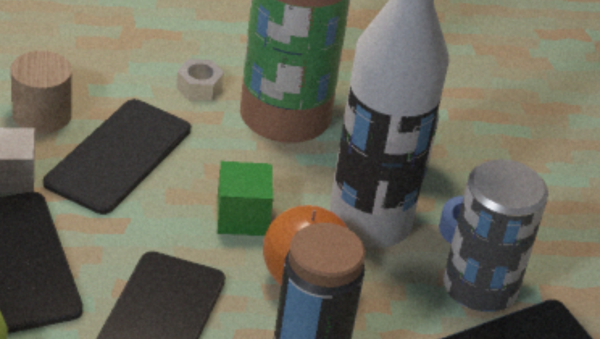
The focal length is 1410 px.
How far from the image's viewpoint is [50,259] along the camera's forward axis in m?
1.169

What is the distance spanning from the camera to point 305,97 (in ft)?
4.227

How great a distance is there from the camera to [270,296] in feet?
3.853

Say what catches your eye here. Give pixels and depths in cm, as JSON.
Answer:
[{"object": "can", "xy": [494, 234], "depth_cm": 112.2}, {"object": "block", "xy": [8, 160], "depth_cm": 120.7}]

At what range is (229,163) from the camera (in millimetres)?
1224

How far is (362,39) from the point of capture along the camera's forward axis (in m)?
1.128

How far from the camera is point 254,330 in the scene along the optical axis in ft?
3.756

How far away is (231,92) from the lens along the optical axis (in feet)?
4.488

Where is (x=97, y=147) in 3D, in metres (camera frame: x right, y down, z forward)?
(-0.181, -0.019, 1.276)

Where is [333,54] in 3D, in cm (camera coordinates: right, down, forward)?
(3.0, -10.4, 127.1)

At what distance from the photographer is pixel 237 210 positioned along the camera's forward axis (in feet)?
3.953
